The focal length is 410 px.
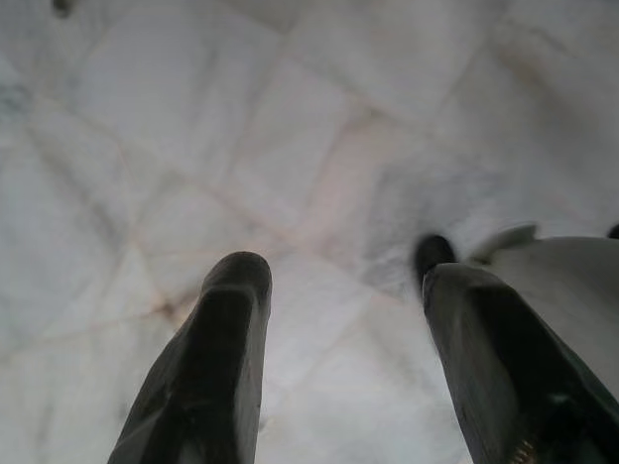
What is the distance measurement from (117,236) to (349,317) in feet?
1.476

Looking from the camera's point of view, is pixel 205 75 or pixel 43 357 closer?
pixel 205 75

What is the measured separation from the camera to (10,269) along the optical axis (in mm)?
820

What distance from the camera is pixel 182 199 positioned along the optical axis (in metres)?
0.713

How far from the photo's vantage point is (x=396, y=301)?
0.653 m

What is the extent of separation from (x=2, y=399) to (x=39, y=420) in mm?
94

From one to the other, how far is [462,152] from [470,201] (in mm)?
78

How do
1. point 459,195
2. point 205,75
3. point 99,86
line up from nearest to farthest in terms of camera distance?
1. point 459,195
2. point 205,75
3. point 99,86

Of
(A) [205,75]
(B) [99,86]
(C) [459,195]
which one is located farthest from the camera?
(B) [99,86]

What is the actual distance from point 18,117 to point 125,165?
28.7 cm

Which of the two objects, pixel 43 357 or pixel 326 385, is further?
pixel 43 357

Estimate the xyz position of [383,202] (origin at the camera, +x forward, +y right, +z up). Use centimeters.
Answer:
(65.2, 11.9, 4.7)

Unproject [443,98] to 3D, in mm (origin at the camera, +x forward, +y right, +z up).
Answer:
(630, 211, 209)

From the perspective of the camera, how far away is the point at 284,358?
27.16 inches

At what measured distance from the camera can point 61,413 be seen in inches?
31.59

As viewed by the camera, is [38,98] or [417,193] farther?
[38,98]

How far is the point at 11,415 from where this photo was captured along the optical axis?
0.826 m

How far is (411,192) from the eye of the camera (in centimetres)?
64.4

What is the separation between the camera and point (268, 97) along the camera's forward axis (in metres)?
0.683

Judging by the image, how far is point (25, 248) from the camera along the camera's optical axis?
811 millimetres

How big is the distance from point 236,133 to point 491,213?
0.437 meters

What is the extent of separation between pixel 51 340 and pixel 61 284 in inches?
4.67

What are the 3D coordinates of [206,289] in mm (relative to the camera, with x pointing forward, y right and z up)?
(77, -19, -11)
